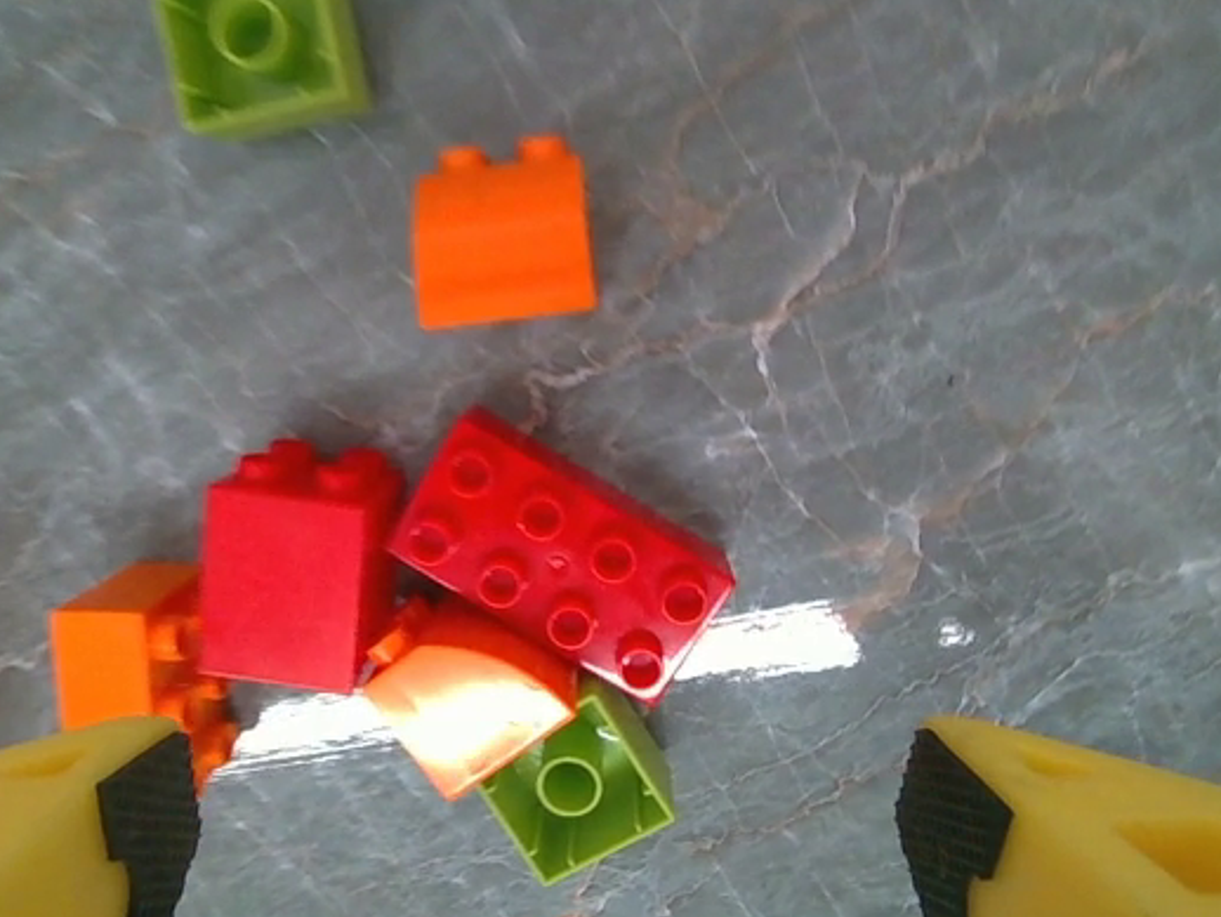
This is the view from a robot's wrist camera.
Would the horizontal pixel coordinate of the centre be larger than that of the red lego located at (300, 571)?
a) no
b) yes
b)
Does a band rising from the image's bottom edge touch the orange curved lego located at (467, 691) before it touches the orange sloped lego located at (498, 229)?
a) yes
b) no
a)
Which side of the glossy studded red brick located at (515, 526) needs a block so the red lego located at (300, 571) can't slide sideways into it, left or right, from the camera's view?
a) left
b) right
a)
